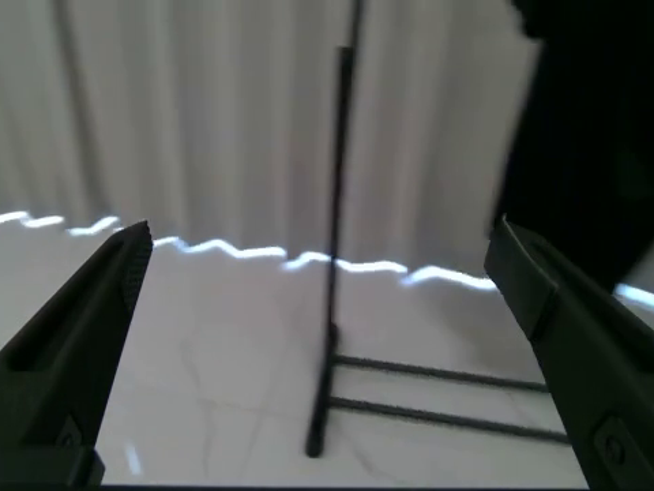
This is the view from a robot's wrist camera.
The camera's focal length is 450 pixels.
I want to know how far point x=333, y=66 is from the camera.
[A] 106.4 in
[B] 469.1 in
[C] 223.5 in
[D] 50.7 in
[D] 50.7 in
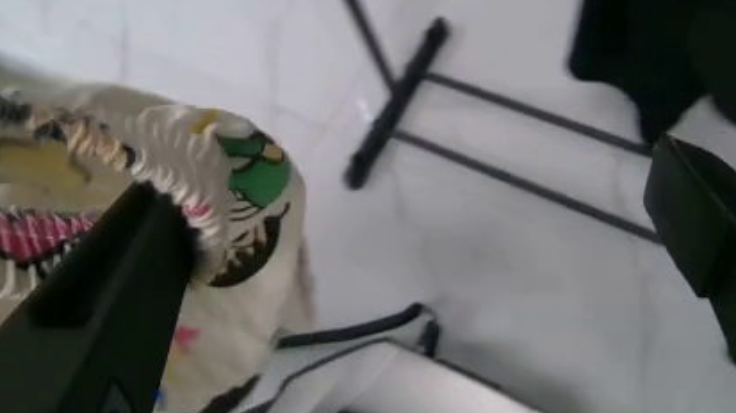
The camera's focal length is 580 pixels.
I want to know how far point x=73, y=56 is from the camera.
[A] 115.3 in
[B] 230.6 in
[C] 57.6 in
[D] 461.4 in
[C] 57.6 in
